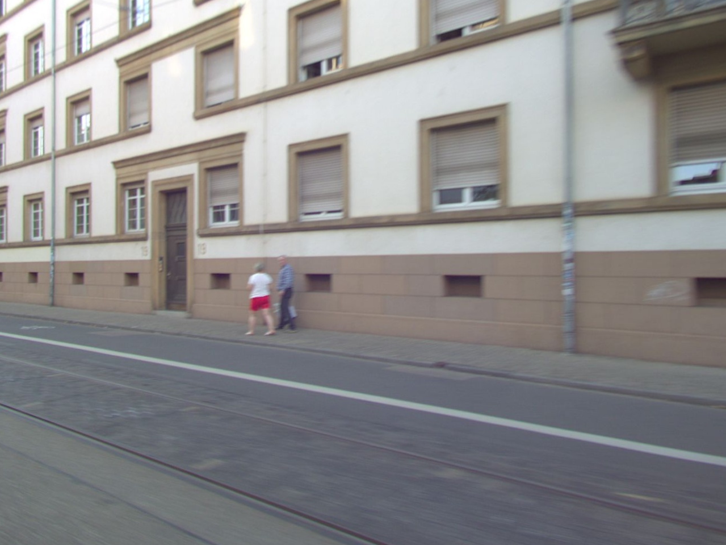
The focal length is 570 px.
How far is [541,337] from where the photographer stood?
33.3 feet

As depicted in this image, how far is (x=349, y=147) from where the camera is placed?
485 inches

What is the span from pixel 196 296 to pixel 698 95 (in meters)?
11.9

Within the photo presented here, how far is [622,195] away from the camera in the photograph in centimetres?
941

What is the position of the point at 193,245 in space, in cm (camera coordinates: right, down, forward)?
(-473, -71, 1535)

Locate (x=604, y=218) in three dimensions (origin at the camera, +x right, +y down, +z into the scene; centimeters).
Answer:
(383, -85, 955)

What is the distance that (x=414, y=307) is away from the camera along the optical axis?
11534 mm

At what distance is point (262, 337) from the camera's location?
11.7 m

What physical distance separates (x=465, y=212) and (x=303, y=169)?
4372 mm

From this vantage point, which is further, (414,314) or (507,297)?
(414,314)

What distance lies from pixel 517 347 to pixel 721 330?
2.87m

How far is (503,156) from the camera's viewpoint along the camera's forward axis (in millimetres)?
10469

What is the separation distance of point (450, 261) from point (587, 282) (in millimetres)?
2421

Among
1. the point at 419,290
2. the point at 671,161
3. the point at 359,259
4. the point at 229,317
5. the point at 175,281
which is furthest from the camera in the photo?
the point at 175,281

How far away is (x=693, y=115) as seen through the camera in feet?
29.7

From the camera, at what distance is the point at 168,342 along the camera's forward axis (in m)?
11.4

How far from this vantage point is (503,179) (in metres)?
10.5

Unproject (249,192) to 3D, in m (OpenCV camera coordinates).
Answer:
(-2.88, -1.98, 14.09)

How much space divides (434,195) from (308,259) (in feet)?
10.9

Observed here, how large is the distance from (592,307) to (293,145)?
729 centimetres

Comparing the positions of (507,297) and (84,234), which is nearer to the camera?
(507,297)

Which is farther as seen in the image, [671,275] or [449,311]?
[449,311]

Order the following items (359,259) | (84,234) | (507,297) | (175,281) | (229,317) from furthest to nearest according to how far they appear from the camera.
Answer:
1. (84,234)
2. (175,281)
3. (229,317)
4. (359,259)
5. (507,297)
